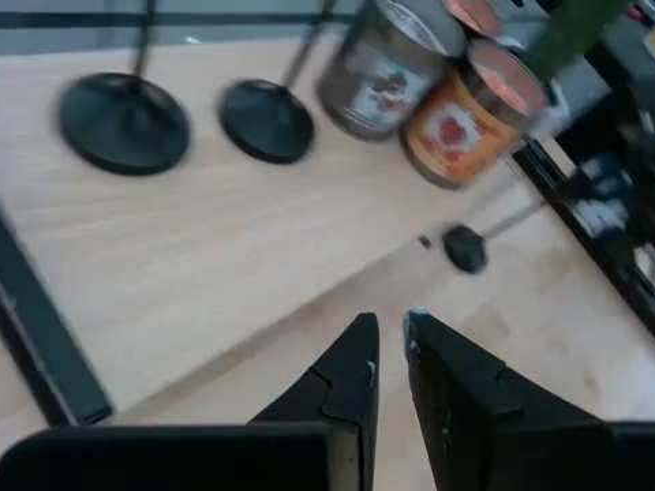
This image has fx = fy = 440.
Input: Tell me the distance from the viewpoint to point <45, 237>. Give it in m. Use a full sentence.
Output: The distance from the camera to point <45, 237> is 0.206 m.
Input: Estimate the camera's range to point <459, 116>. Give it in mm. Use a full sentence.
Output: The camera sees point <459, 116> at a depth of 315 mm.
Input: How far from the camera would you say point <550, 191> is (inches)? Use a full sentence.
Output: The depth of point <550, 191> is 28.6 in.
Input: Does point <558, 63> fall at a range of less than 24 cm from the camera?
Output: No
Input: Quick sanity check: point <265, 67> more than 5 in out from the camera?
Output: Yes
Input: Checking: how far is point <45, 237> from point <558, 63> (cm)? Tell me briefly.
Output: Straight-line distance, point <45, 237> to point <558, 63>: 58.8 cm.
